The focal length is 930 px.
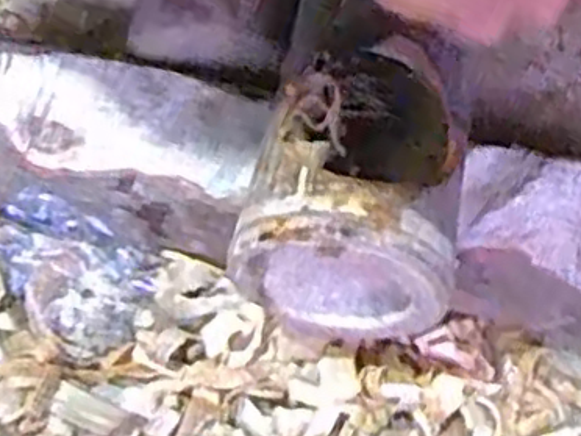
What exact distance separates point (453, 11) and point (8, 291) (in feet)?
0.722

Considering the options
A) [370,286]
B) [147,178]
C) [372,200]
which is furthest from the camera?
[147,178]

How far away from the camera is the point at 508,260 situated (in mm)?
355

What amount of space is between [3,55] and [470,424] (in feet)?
0.780

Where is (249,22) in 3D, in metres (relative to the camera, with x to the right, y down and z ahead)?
(-0.017, -0.080, 0.385)

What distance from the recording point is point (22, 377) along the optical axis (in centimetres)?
36.7

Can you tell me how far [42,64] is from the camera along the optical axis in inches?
15.21

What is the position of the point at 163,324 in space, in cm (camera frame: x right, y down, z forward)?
(-5.2, 4.4, 38.5)

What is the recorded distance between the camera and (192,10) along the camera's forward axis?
0.386 m

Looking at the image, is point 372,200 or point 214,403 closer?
point 372,200

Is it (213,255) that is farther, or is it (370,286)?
(213,255)

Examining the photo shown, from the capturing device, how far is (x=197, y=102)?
37.6 cm

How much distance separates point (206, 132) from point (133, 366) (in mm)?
100

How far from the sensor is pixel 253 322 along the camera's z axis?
0.375 meters

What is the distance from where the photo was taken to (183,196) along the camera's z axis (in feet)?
1.197

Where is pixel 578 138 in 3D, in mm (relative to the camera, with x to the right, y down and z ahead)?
(137, -38, 437)

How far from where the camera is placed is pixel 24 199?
36.9 cm

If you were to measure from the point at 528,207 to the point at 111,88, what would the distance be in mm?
174

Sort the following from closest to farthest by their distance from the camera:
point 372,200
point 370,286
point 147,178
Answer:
point 372,200 → point 370,286 → point 147,178

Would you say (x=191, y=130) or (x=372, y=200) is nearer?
(x=372, y=200)

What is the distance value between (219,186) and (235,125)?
0.026 metres

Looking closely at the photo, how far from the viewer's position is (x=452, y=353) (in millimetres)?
371
